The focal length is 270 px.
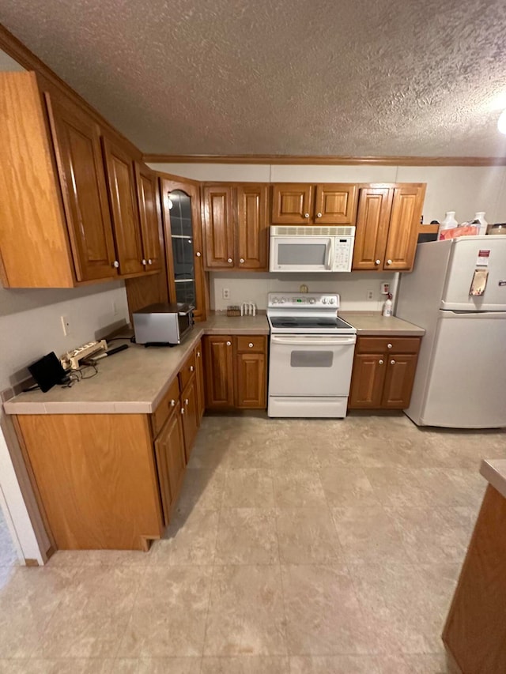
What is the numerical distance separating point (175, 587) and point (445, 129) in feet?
11.1

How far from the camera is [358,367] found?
2498 mm

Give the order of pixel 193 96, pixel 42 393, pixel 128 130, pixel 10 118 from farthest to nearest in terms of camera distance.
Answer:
pixel 128 130
pixel 193 96
pixel 42 393
pixel 10 118

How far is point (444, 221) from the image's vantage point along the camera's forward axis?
2453mm

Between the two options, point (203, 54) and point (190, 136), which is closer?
point (203, 54)

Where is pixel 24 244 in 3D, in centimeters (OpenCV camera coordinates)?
(-96, -39, 113)

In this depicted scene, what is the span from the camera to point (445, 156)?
2.55m

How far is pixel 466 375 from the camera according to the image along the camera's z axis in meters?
2.28

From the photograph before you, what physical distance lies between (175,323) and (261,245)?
1.18 meters

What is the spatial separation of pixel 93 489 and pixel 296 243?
2.24m

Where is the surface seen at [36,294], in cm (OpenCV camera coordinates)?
(-111, -22, 138)

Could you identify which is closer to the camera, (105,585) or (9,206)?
(9,206)

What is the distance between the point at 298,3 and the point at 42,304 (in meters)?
1.72

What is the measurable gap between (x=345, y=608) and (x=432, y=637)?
35cm

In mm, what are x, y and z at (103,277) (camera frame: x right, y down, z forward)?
(-783, -310, 1403)

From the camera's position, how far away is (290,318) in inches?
109

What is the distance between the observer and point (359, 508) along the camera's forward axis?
67.7 inches

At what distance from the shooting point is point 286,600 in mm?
1255

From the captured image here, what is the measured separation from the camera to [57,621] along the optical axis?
3.86 ft

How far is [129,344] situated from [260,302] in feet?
4.90

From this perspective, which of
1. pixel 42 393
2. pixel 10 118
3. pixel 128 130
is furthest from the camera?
pixel 128 130

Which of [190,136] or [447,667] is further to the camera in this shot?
[190,136]

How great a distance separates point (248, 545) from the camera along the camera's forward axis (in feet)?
4.88
